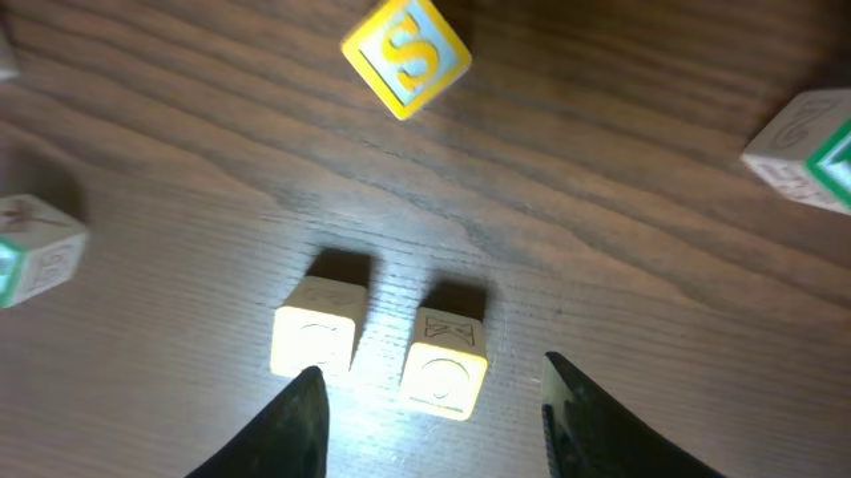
quick check: the white cube @ x=43, y=234 left or right of the tool tip
(a) left (b) right
a
For this frame, decide whether the end effector is aligned with the yellow-faced cube @ x=447, y=357 to within 50 millimeters.
(a) No (b) Yes
b
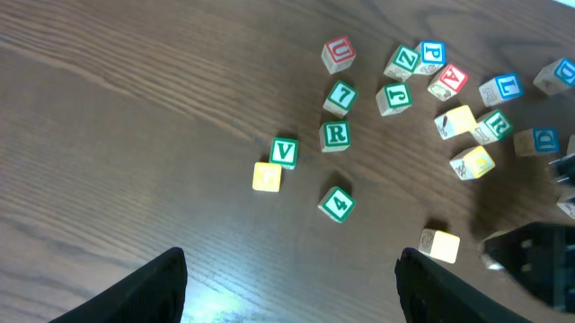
quick check: the yellow-faced cube @ x=266, y=170 left or right of the tool tip
(a) right (b) left
b
For this frame, decide whether the end effector is aligned with the green-framed cube @ x=284, y=151 to within 40 millimeters.
(a) Yes (b) No
b
